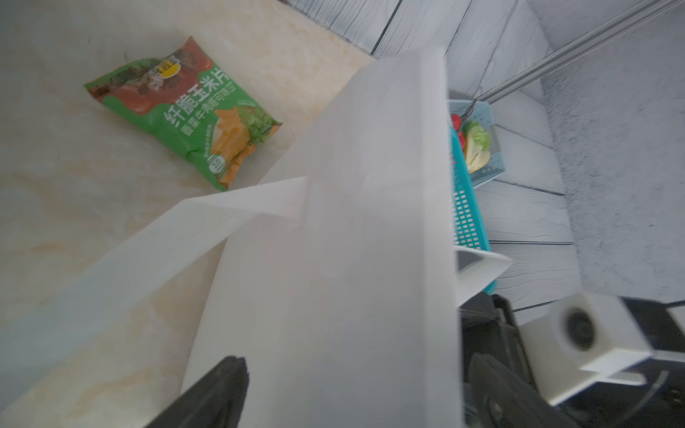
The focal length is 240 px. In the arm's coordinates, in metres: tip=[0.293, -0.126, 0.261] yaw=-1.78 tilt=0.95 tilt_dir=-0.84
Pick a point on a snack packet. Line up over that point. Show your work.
Snack packet: pixel (174, 95)
Where the gripper would land: (217, 316)
Error right in the image ≈ -0.075 m
Error up in the image ≈ 0.217 m
Image right, in the arm's axes = (cos(yaw), sin(yaw)) = (cos(-1.78), sin(-1.78)) = (-0.208, -0.978)
Image up, in the arm's axes = (-sin(yaw), cos(yaw)) = (0.978, -0.208)
Move = error right · image right + error up · image up = -0.075 · (-0.208, -0.978) + 0.217 · (0.978, -0.208) = (0.228, 0.028) m
New position = tip + move = (0.293, -0.126) + (0.228, 0.028) = (0.521, -0.098) m
Distance to move = √(0.228² + 0.028²) = 0.230 m
Lined up before moving (within 0.02 m)? 0.230 ≥ 0.02, so no
